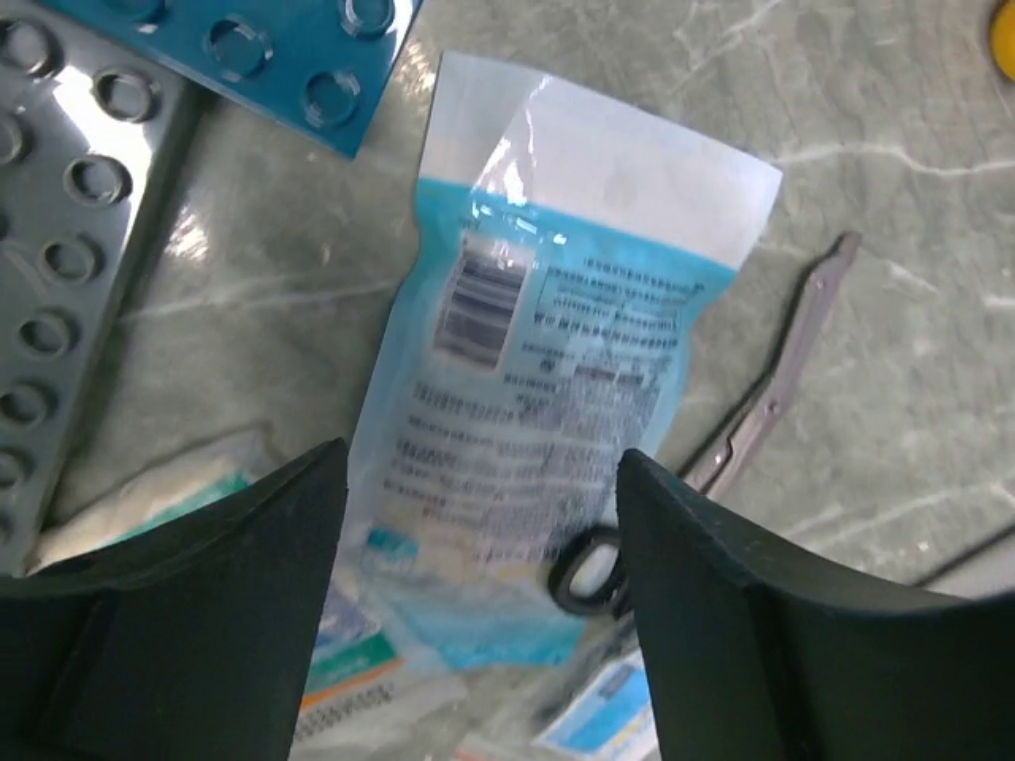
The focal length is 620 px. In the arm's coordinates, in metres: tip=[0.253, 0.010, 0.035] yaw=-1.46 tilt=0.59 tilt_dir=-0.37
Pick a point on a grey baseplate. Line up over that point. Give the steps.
Grey baseplate: at (64, 270)
Where the gripper would land: (469, 438)
Offset right in the image ≈ -0.079 m
Offset up in the image ≈ 0.049 m
Image right, in the arm's axes = (cos(yaw), sin(yaw)) = (cos(-1.46), sin(-1.46)) = (0.111, -0.994)
Image up, in the arm's axes = (-sin(yaw), cos(yaw)) = (0.994, 0.111)
Move = offset right × image right + offset up × image up = -0.079 × (0.111, -0.994) + 0.049 × (0.994, 0.111) = (0.040, 0.084) m
Target = tip + move = (0.253, 0.010) + (0.040, 0.084) = (0.293, 0.094) m
Length of the move = √(0.040² + 0.084²) = 0.093 m
Already lined up (within 0.02 m)? 0.093 ≥ 0.02, so no
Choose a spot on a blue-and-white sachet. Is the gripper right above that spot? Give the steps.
Blue-and-white sachet: at (547, 381)
Where the gripper would land: (469, 438)
Offset right in the image ≈ 0.020 m
Offset up in the image ≈ 0.015 m
Image right, in the arm's axes = (cos(yaw), sin(yaw)) = (cos(-1.46), sin(-1.46)) = (0.111, -0.994)
Image up, in the arm's axes = (-sin(yaw), cos(yaw)) = (0.994, 0.111)
Move = offset right × image right + offset up × image up = 0.020 × (0.111, -0.994) + 0.015 × (0.994, 0.111) = (0.017, -0.018) m
Target = tip + move = (0.253, 0.010) + (0.017, -0.018) = (0.270, -0.008) m
Length of the move = √(0.017² + (-0.018)²) = 0.025 m
Lined up (within 0.02 m)? 0.025 ≥ 0.02, so no
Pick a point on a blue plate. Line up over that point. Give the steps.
Blue plate: at (238, 56)
Where the gripper would land: (469, 438)
Offset right in the image ≈ -0.042 m
Offset up in the image ≈ 0.084 m
Image right, in the arm's axes = (cos(yaw), sin(yaw)) = (cos(-1.46), sin(-1.46)) = (0.111, -0.994)
Image up, in the arm's axes = (-sin(yaw), cos(yaw)) = (0.994, 0.111)
Move = offset right × image right + offset up × image up = -0.042 × (0.111, -0.994) + 0.084 × (0.994, 0.111) = (0.079, 0.051) m
Target = tip + move = (0.253, 0.010) + (0.079, 0.051) = (0.332, 0.061) m
Length of the move = √(0.079² + 0.051²) = 0.094 m
Already lined up (within 0.02 m)? 0.094 ≥ 0.02, so no
